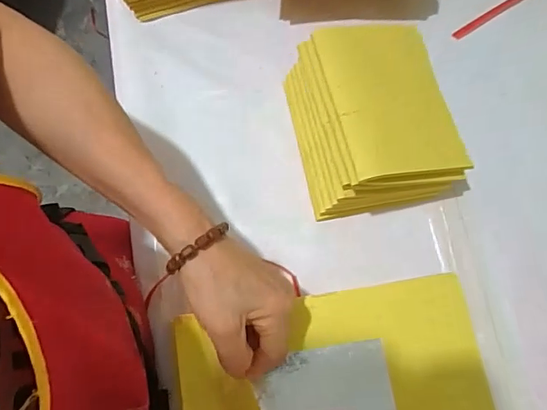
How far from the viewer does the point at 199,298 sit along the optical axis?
0.933ft

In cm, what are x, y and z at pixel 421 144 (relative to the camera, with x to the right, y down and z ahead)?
(12.2, -4.9, 37.8)

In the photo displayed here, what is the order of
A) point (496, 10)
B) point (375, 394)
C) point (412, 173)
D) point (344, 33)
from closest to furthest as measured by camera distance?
point (375, 394), point (412, 173), point (344, 33), point (496, 10)

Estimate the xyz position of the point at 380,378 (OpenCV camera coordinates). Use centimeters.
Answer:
(8.1, 13.1, 34.5)

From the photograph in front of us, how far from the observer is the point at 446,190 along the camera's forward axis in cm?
44.6

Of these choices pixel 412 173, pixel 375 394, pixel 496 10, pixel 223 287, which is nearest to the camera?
pixel 223 287

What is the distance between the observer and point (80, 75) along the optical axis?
300 mm

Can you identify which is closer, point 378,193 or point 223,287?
point 223,287

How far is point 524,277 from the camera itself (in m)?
0.48

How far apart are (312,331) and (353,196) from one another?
5.00 inches

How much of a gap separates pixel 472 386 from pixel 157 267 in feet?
0.94

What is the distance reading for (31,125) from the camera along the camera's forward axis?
29.1 cm

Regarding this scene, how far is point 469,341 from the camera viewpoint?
1.112 ft

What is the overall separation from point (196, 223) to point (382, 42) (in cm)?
24.1

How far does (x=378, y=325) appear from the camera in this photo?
353 millimetres

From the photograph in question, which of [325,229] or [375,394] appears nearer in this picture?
[375,394]

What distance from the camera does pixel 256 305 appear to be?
0.29 m

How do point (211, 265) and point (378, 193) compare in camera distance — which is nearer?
point (211, 265)

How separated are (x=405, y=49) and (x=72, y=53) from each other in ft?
0.90

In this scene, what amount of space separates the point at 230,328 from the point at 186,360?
88mm

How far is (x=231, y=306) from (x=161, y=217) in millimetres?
72

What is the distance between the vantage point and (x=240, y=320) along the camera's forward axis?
28.5 cm

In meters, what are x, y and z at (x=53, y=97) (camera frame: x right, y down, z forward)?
(-0.143, -0.070, 0.290)
